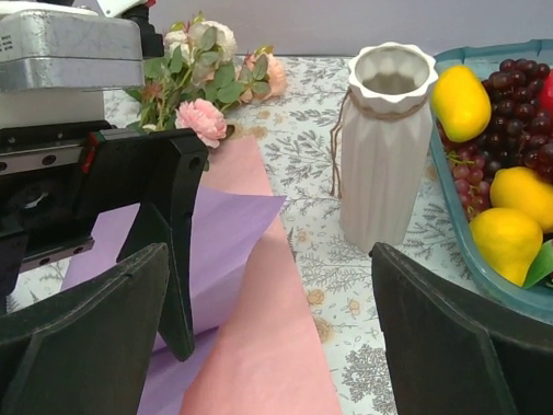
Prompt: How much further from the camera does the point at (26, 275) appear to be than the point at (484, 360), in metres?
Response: 0.482

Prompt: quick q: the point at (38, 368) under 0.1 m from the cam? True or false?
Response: true

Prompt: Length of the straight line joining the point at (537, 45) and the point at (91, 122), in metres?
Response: 0.594

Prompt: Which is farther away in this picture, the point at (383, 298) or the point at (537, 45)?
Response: point at (537, 45)

